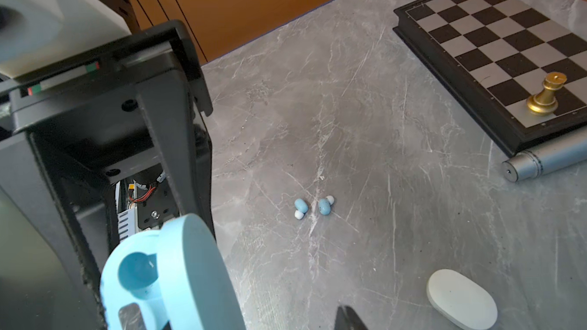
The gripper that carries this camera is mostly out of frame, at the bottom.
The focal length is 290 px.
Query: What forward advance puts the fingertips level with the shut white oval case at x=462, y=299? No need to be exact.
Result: 5 inches
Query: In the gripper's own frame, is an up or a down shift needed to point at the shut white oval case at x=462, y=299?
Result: down
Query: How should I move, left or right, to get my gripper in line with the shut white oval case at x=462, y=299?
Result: right
